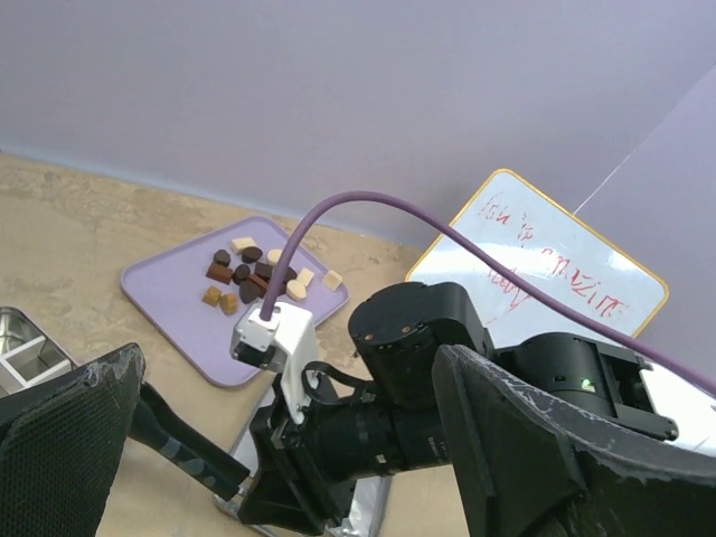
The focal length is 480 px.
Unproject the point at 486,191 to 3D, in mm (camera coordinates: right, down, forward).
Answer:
(222, -134, 860)

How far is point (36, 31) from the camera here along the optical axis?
1.933ft

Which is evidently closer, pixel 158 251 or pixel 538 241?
pixel 158 251

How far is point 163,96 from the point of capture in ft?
2.251

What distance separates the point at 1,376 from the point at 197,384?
198 millimetres

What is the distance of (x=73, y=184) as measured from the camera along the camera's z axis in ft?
2.224

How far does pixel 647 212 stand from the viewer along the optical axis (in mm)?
943

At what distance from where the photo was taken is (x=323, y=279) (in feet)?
2.589

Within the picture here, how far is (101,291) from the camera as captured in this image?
0.576m

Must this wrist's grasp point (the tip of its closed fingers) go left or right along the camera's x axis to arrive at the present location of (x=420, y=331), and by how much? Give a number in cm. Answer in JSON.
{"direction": "right", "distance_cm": 5.1}

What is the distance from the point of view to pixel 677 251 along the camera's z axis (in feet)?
2.898

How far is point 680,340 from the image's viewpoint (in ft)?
2.802

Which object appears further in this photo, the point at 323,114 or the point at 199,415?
the point at 323,114

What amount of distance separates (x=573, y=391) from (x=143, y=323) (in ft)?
1.604

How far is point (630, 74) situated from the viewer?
868 millimetres

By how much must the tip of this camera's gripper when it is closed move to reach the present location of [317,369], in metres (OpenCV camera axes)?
(-0.010, 0.043, 0.180)

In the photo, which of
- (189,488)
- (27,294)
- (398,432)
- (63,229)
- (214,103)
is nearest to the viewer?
(398,432)

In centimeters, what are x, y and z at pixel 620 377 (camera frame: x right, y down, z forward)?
(15.1, 6.3, 28.6)

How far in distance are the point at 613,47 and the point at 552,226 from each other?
12.08 inches

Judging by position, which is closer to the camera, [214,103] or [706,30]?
[214,103]

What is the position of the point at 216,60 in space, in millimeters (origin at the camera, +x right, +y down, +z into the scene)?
(-203, -296, 672)

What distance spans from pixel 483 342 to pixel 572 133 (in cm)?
77.7

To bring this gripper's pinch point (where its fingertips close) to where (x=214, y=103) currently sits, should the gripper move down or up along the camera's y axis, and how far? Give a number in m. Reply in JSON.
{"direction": "up", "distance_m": 0.275}

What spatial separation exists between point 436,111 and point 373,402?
2.056ft

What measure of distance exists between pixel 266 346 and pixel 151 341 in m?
0.334

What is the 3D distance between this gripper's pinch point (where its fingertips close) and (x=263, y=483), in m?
0.234

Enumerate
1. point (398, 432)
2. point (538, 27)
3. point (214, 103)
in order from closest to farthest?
point (398, 432) < point (214, 103) < point (538, 27)
